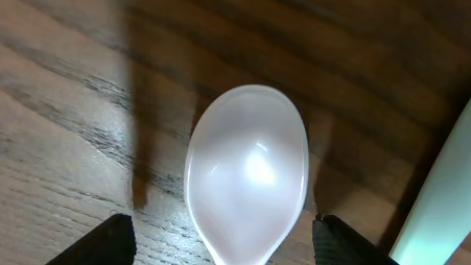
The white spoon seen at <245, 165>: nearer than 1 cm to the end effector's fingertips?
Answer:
no
